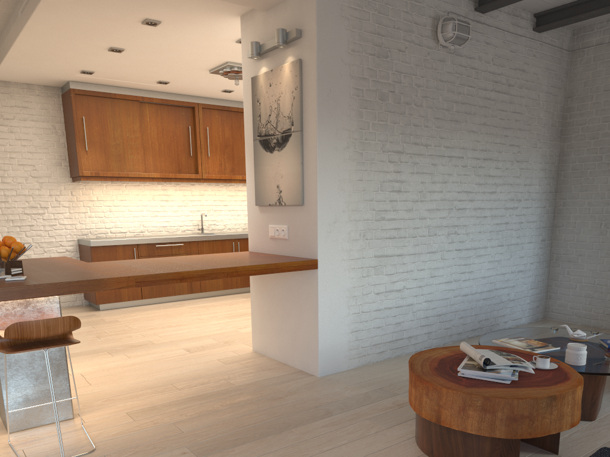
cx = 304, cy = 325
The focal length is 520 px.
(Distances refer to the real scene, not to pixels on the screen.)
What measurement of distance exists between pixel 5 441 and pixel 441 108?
4036 millimetres

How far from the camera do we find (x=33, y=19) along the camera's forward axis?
421 centimetres

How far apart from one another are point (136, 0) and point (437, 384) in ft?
11.7

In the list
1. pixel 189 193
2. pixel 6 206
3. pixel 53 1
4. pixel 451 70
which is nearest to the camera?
pixel 53 1

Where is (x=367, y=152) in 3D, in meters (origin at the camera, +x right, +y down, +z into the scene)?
(0.48, -1.32, 3.96)

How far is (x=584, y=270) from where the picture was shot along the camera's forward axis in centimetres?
557

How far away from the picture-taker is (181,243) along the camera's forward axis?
726 cm

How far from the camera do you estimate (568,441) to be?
2.91 m

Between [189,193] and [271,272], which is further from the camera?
[189,193]

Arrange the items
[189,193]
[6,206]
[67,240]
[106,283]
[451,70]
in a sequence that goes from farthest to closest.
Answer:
[189,193], [67,240], [6,206], [451,70], [106,283]

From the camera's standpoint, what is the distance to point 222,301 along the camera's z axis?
7.33 metres

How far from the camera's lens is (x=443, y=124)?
173 inches

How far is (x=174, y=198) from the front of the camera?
7696mm

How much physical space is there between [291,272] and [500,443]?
220 centimetres

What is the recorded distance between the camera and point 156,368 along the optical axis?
434 centimetres

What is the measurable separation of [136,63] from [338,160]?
122 inches

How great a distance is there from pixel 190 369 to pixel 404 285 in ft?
6.38

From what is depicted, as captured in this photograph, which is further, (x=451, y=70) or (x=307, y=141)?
(x=451, y=70)

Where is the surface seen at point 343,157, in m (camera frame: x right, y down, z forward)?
(0.28, -1.23, 3.83)

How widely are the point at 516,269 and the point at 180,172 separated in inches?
183

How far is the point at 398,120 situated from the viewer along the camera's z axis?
13.4ft

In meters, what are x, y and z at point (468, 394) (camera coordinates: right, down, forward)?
(0.76, 0.32, 2.41)

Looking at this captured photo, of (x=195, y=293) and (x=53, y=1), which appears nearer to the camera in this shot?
(x=53, y=1)
